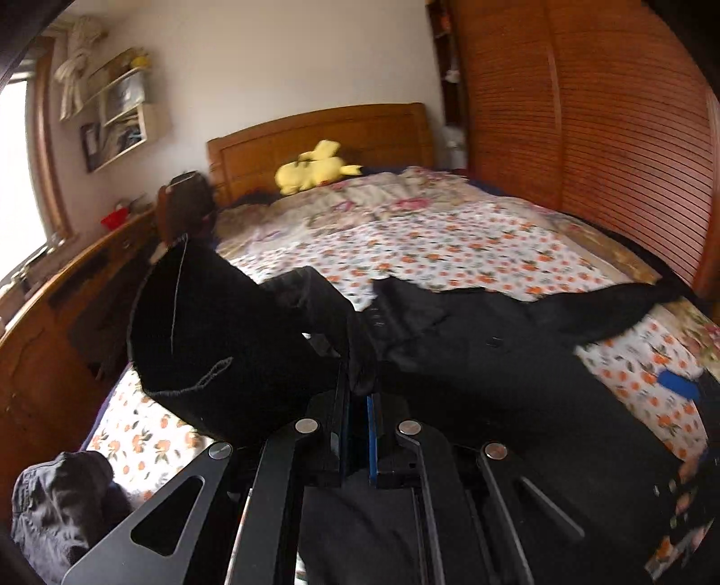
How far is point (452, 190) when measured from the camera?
4.132 ft

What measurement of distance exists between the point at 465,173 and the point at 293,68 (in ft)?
4.326

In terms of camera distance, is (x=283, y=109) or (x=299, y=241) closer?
(x=299, y=241)

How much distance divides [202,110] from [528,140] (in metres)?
1.916

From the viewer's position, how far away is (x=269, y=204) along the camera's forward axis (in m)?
1.426

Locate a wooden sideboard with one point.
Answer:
(53, 324)

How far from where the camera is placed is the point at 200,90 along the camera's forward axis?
1201 mm

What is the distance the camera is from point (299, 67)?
1.285 meters

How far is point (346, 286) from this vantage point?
2.160 ft

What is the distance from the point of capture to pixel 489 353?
40.5 centimetres

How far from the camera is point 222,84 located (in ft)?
4.015

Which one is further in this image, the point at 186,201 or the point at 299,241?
the point at 186,201

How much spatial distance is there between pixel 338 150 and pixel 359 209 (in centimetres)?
67.3

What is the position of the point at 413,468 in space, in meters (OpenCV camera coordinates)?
(0.015, 0.045, 0.065)

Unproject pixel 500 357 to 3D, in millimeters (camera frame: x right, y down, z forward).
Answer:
(224, 87, 393)

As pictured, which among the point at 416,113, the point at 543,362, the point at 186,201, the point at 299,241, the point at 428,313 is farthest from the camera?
the point at 416,113

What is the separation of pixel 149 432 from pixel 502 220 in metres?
1.093

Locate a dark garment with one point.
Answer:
(62, 509)

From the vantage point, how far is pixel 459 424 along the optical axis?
0.316m
